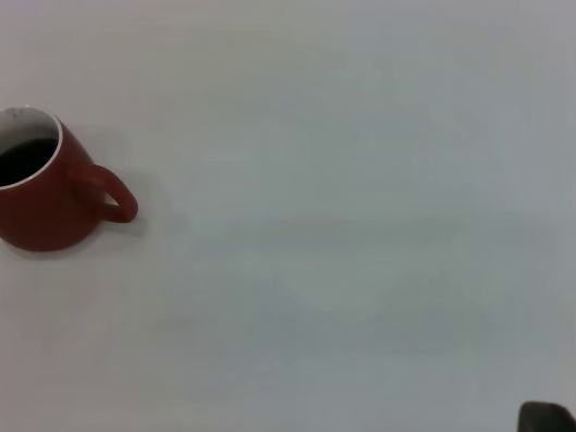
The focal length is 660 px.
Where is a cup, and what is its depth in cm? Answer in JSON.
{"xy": [49, 206], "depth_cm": 48.9}
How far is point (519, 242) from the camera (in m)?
0.54
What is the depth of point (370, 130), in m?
0.60
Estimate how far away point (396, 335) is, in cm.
50.2
